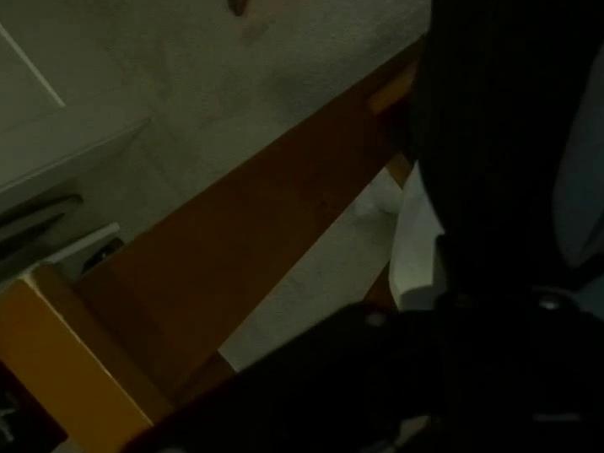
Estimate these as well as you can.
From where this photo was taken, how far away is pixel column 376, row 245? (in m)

1.36 meters

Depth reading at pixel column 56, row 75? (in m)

1.33 meters

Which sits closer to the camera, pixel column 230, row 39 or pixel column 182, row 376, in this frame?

pixel column 182, row 376

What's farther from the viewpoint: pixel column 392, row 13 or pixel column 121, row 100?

pixel column 121, row 100

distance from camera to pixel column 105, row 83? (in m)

1.40 meters

